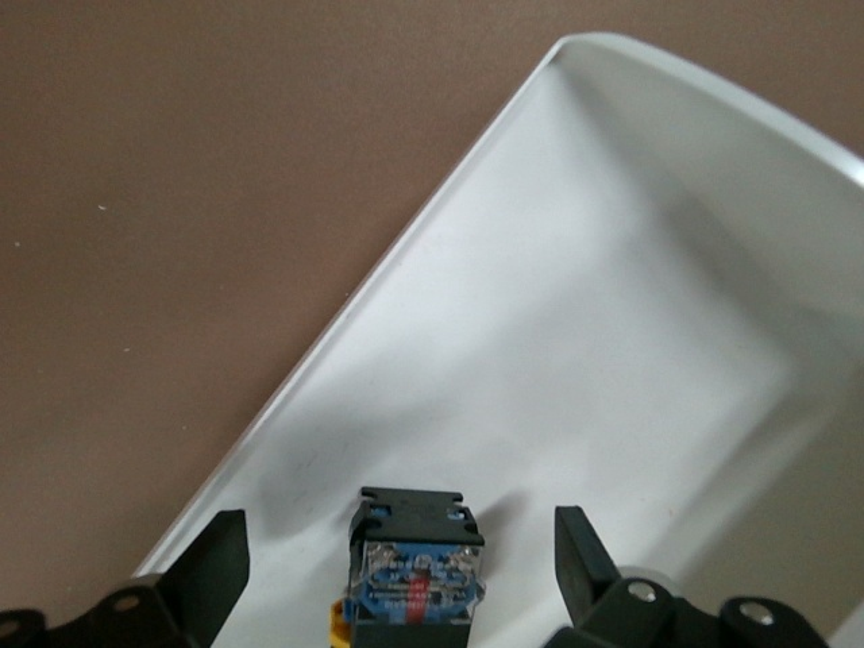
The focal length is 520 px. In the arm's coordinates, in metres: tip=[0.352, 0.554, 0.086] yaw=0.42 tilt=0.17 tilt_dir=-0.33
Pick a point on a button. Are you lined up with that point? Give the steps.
Button: pixel (413, 569)
Where the gripper would land: (400, 516)
Offset right in the image ≈ 0.001 m
Offset up in the image ≈ 0.001 m
Image right, in the arm's axes = (cos(yaw), sin(yaw)) = (cos(0.42), sin(0.42)) = (0.913, 0.408)
Image up, in the arm's axes = (-sin(yaw), cos(yaw)) = (-0.408, 0.913)
Move = offset right * image right + offset up * image up = 0.001 * (0.913, 0.408) + 0.001 * (-0.408, 0.913) = (0.001, 0.001) m
Target = tip + move = (0.352, 0.554) + (0.001, 0.001) = (0.353, 0.555) m
Length of the move = sqrt(0.001^2 + 0.001^2) = 0.001 m
Lined up (within 0.02 m)? 0.001 < 0.02, so yes
